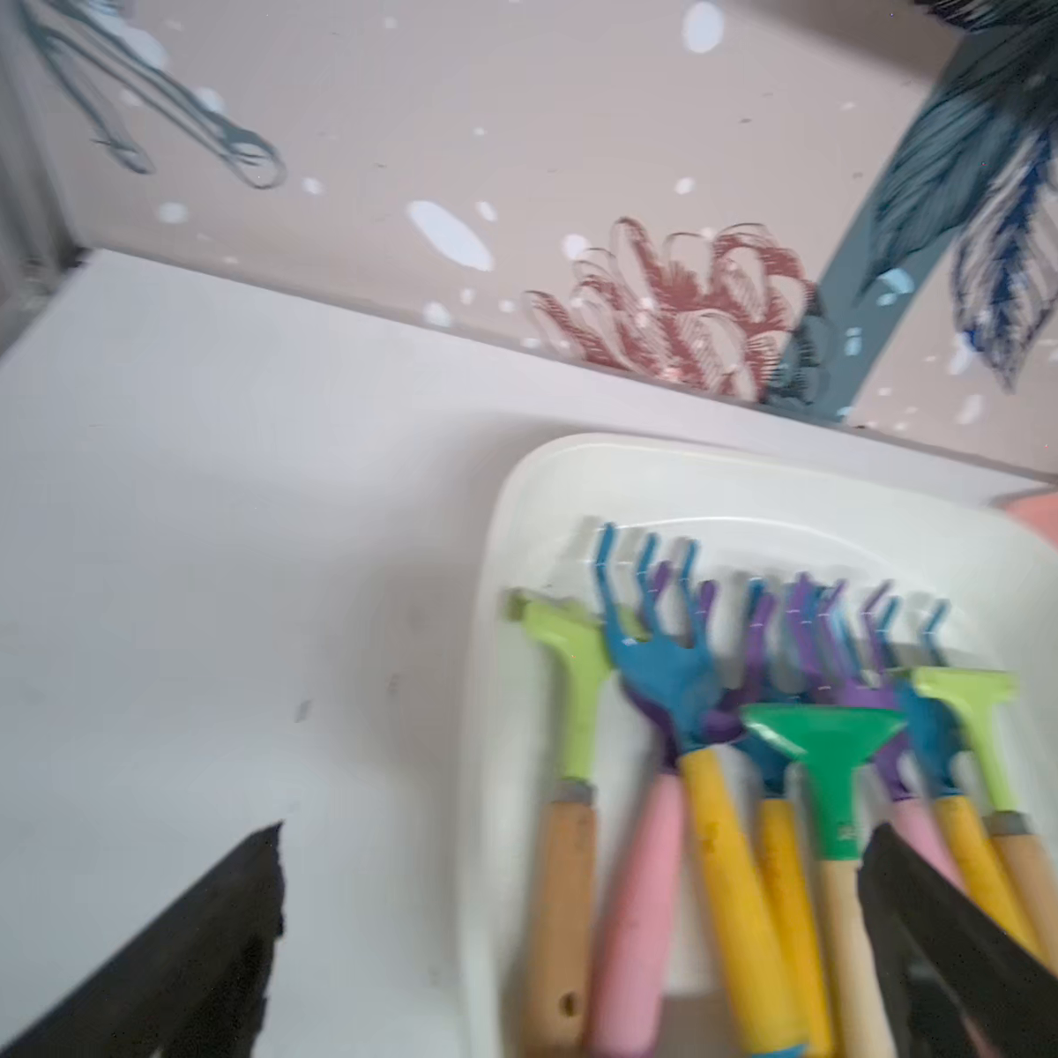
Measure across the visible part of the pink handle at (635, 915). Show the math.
Real span: about 2.6 cm
Endpoints: (608, 912), (673, 921)
Apparent span = sqrt((673 - 608)^2 + (921 - 912)^2) = 66 px
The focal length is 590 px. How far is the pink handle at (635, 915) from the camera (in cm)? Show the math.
Distance = focal length * real span / apparent span = 590 * 2.6 / 66 = 23.2 cm
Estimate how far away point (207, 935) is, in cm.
7.5
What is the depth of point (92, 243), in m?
0.407
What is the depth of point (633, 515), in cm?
33.2
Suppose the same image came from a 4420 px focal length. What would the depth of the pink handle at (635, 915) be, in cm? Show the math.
Distance = focal length * real span / apparent span = 4420 * 2.6 / 66 = 174.1 cm
